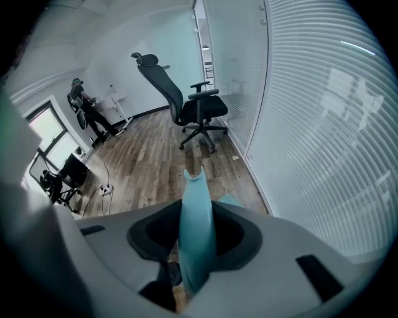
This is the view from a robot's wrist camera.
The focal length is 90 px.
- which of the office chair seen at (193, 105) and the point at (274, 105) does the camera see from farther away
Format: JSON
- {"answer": "office chair seen at (193, 105)"}
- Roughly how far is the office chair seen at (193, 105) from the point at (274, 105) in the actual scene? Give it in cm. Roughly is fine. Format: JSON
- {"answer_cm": 79}
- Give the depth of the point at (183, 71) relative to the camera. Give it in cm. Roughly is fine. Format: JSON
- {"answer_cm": 175}
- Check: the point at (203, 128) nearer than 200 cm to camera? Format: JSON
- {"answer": true}
